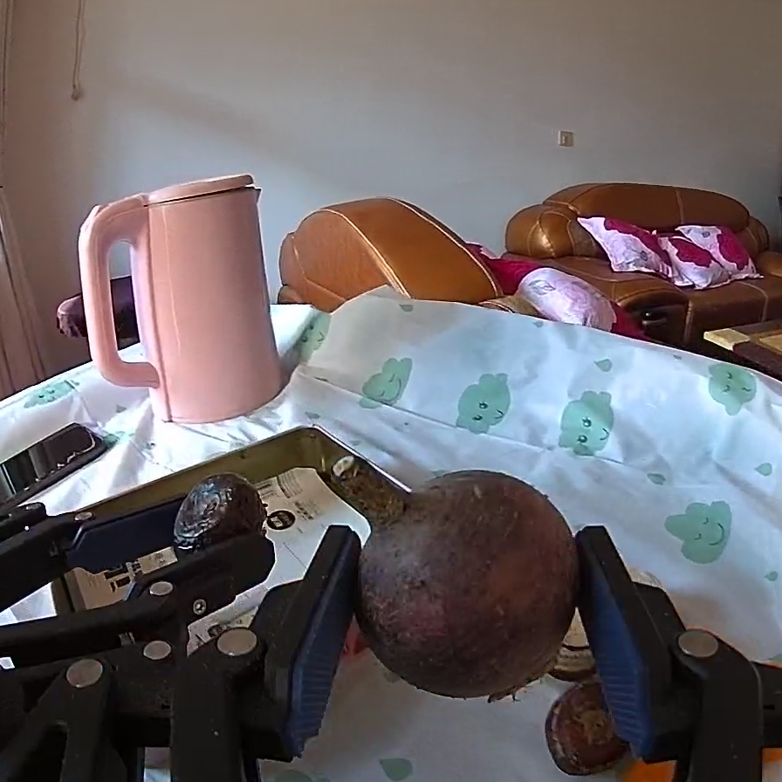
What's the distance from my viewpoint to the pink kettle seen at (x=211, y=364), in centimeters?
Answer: 44.2 centimeters
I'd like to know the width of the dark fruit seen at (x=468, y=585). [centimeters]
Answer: 4.3 centimeters
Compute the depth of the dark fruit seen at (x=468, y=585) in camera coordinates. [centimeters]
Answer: 9.1 centimeters
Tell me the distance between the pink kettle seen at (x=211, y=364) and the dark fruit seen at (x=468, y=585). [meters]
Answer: 0.423 meters
